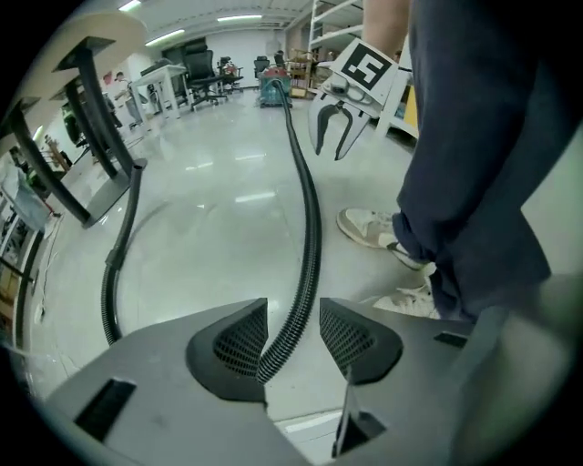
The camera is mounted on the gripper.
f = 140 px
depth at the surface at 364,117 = 17.5 cm
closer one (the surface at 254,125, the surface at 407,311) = the surface at 407,311
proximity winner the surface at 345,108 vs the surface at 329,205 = the surface at 345,108
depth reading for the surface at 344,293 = 25.1 cm
